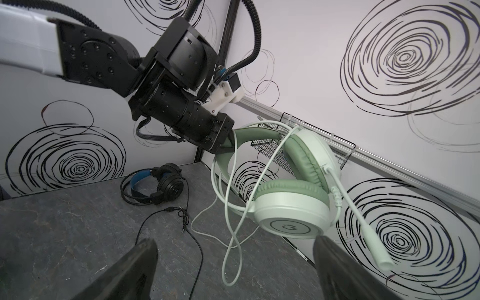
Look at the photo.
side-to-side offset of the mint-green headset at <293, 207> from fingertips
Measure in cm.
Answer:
It's 7.0 cm to the right.
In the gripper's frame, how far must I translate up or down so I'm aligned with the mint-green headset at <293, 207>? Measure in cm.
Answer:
It's 5.6 cm down.
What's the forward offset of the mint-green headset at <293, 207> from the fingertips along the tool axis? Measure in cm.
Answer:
About 8.2 cm.
